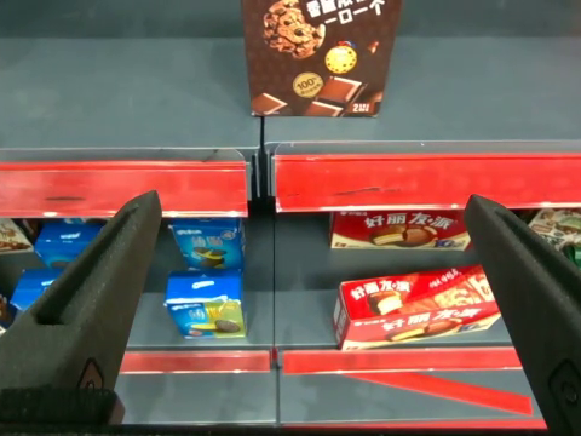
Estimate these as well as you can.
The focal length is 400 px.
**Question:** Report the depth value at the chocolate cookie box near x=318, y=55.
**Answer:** about 257 mm

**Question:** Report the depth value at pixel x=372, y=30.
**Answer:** about 249 mm

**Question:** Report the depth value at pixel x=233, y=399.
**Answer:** about 716 mm

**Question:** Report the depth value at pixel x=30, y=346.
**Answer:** about 70 mm

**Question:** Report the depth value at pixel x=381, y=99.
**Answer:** about 295 mm

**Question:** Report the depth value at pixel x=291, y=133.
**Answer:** about 290 mm

